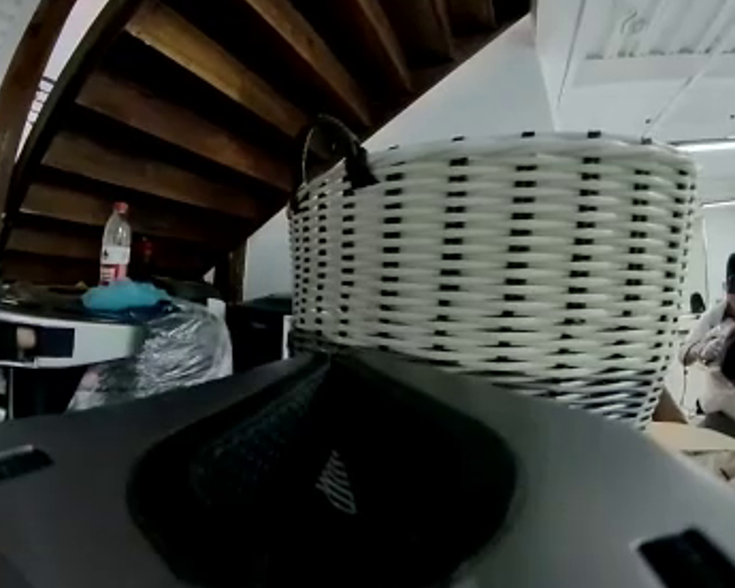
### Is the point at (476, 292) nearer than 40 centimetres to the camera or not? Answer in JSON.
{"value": true}

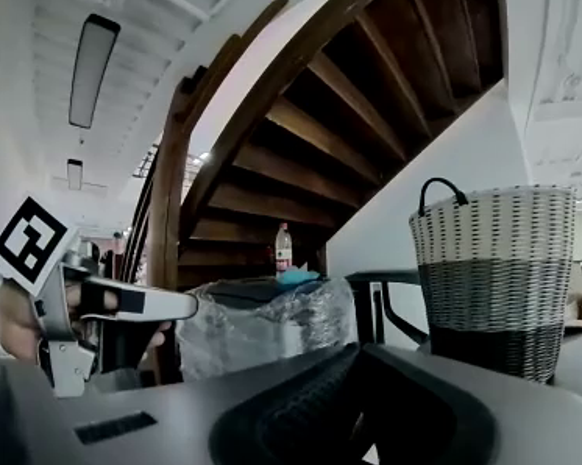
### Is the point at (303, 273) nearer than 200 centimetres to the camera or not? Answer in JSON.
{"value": true}

